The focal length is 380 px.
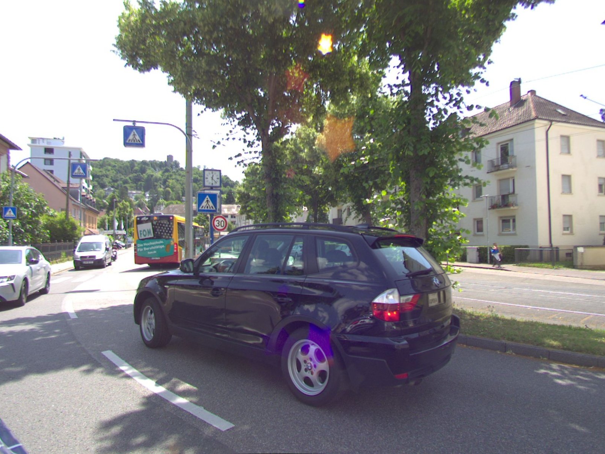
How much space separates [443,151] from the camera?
749cm

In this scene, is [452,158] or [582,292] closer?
[452,158]

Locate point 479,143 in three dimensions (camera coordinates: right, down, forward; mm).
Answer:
(3218, -1475, 7075)

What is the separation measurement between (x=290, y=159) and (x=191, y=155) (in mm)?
5927

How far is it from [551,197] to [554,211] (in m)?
1.07

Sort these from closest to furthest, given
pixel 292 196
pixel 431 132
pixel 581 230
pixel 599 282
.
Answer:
pixel 431 132
pixel 292 196
pixel 599 282
pixel 581 230

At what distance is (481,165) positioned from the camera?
8.45 metres

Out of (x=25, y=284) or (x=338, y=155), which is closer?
(x=25, y=284)

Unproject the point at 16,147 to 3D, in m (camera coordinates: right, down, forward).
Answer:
(-21.26, -5.74, 26.87)

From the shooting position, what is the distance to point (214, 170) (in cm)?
2067

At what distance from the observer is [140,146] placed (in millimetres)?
14887

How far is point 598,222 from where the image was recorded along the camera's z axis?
30.1 metres

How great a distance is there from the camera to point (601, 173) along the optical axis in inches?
1202

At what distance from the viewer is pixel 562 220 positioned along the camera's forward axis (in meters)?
28.7

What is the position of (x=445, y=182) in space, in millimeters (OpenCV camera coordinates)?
(2874, -864, 7765)

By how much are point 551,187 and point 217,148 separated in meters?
27.0

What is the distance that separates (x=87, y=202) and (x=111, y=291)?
62.5 meters

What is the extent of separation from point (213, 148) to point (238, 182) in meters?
44.9

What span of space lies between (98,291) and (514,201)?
1142 inches

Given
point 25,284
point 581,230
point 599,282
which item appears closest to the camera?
point 25,284

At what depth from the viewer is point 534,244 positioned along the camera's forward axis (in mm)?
28227

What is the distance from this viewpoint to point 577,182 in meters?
29.5

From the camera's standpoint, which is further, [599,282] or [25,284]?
[599,282]
